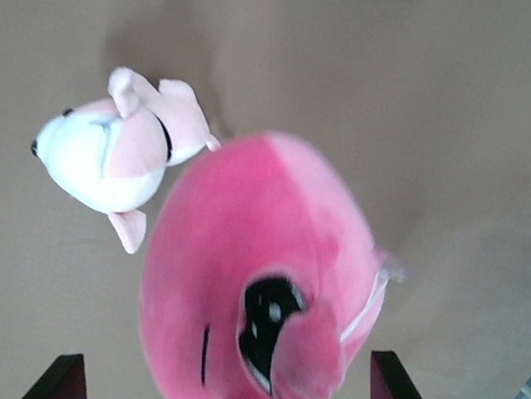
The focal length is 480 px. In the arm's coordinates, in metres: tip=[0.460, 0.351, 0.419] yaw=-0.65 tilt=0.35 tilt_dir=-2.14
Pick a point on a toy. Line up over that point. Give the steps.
Toy: pixel (233, 258)
Where the gripper would land: (229, 289)
Error right in the picture ≈ 0.002 m
Error up in the picture ≈ 0.007 m
Picture right, in the arm's axes = (cos(yaw), sin(yaw)) = (cos(-0.65), sin(-0.65)) = (0.796, -0.605)
Picture up, in the arm's axes = (-sin(yaw), cos(yaw)) = (0.605, 0.796)
Move = error right * picture right + error up * picture up = 0.002 * (0.796, -0.605) + 0.007 * (0.605, 0.796) = (0.006, 0.004) m
New position = tip + move = (0.460, 0.351) + (0.006, 0.004) = (0.466, 0.355) m
Length of the move = sqrt(0.006^2 + 0.004^2) = 0.007 m
Already lined up (within 0.02 m)? 0.007 < 0.02, so yes
